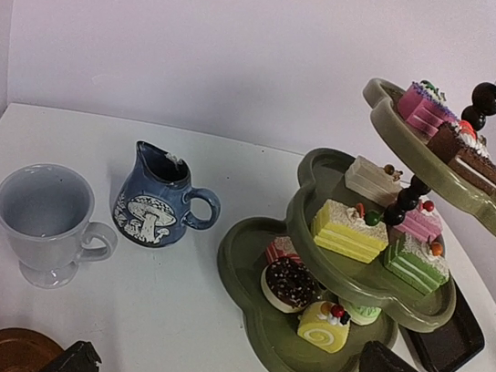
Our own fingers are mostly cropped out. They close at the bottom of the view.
Seen from the wrist camera, the brown round coaster at (6, 356) is offset from the fingertips by 187 millimeters to the left.
In its own frame, the gripper should go toward the olive-green three-tier scalloped stand at (306, 368) by 84 millimeters to the right and 207 millimeters down.
For the arm to point straight at the brown round coaster at (6, 356), its up/down shift in the gripper's own frame is 111 millimeters down.
Depth-wise, along the approach, the brown round coaster at (6, 356) lies in front of the fingers by 57 millimeters.
